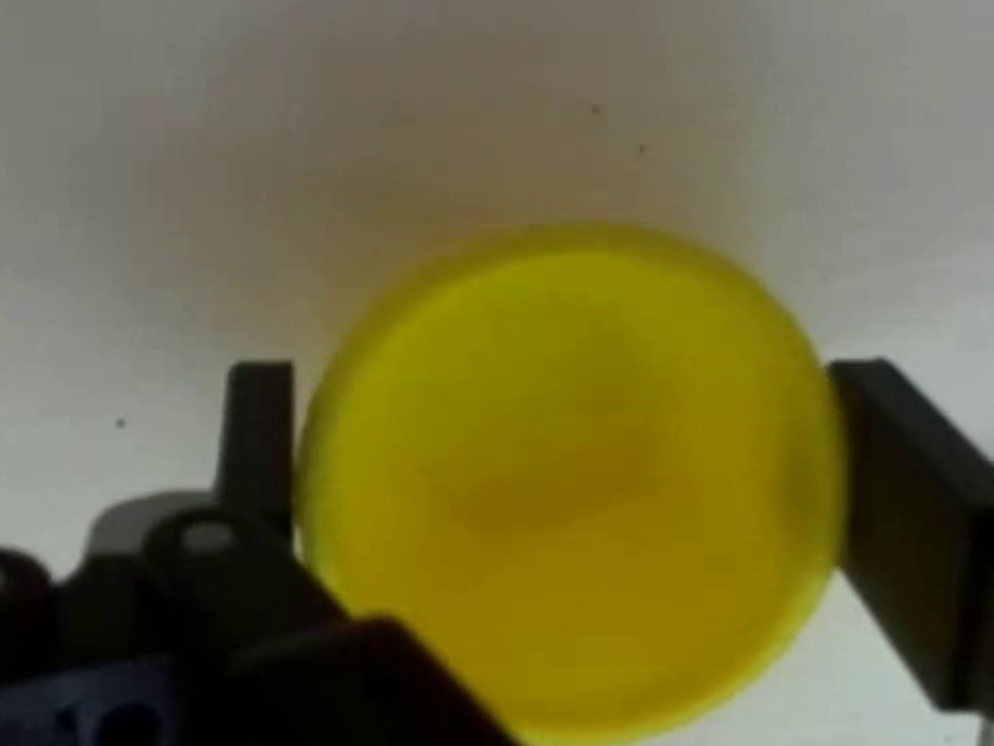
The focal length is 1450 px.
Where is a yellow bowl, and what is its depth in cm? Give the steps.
Location: (569, 444)
Endpoints: (374, 310), (799, 629)
Apparent size = √((799 - 374)² + (629 - 310)²) = 531 px
True size ≈ 5.7 cm
Depth = focal length × true size / apparent size = 1450 × 5.7 / 531 = 15.6 cm
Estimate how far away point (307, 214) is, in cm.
18.0
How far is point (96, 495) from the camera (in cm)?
18.7
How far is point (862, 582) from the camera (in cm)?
15.3
